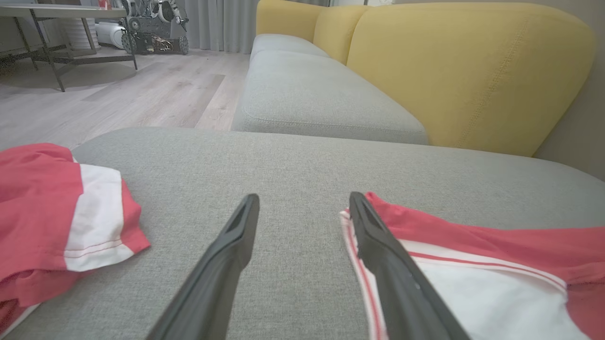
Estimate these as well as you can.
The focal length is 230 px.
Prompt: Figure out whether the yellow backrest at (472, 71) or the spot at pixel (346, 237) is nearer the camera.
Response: The spot at pixel (346, 237)

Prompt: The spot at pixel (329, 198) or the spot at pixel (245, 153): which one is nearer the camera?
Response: The spot at pixel (329, 198)

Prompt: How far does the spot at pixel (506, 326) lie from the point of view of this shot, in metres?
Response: 0.163 m

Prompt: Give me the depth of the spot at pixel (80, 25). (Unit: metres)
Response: 2.157 m

